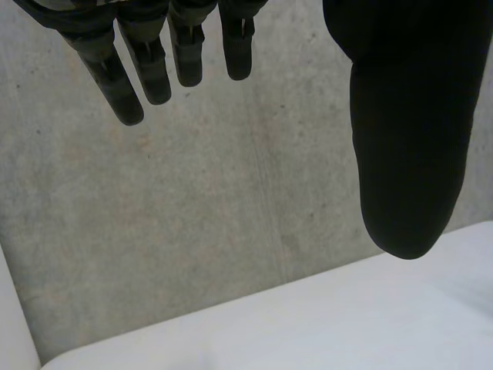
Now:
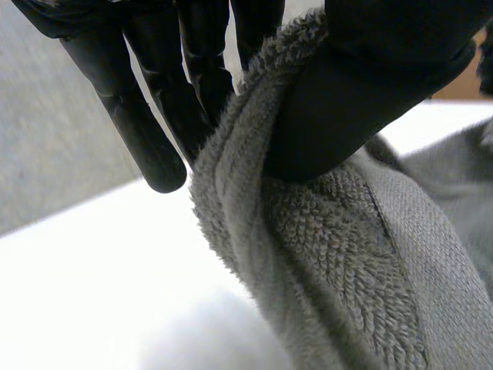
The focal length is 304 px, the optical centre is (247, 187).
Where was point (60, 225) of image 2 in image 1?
[219, 323]
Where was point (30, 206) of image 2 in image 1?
[194, 296]
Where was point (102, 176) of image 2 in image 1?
[255, 276]
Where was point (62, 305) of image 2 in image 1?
out of view
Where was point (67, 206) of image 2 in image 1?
[222, 300]
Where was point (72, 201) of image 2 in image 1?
[227, 297]
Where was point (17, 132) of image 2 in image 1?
[199, 234]
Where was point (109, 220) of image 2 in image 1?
[268, 331]
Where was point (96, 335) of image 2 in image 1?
out of view
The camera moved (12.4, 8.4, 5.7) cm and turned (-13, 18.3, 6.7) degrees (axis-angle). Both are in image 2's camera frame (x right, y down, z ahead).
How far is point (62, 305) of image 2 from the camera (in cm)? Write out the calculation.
Match in image 1: out of view, so can't triangulate
Depth by eye ~ 35.7 cm
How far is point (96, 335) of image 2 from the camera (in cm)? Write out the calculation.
Match in image 1: out of view, so can't triangulate
Depth by eye ~ 30.0 cm
